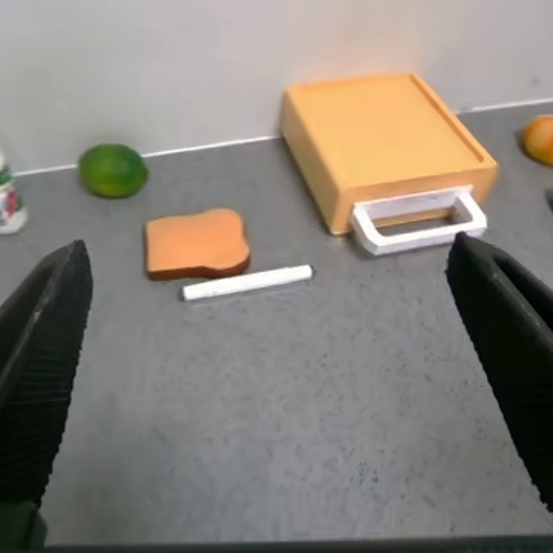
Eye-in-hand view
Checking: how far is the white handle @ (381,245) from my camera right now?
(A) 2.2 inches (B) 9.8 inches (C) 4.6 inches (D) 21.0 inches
D
